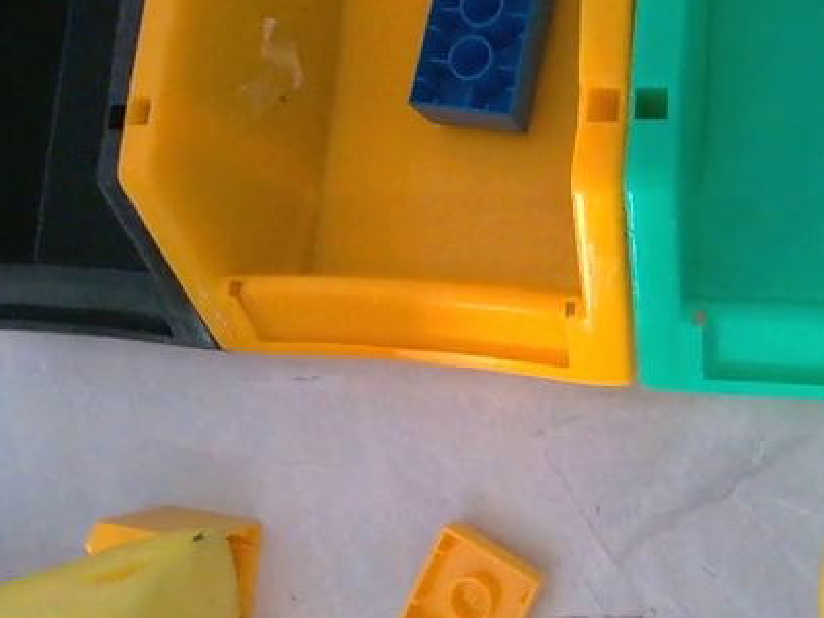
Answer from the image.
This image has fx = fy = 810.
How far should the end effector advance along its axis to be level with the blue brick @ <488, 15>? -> 177 millimetres
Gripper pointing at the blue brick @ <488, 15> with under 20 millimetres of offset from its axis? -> No
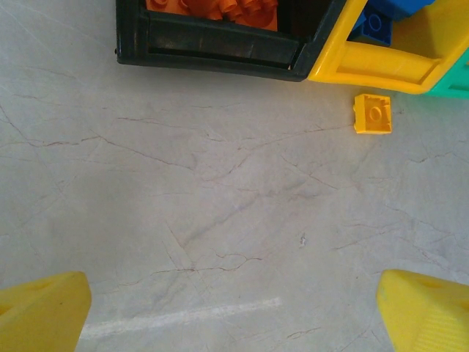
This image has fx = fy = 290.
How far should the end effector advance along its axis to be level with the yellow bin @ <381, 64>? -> 149 millimetres
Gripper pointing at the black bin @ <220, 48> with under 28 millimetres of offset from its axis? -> No
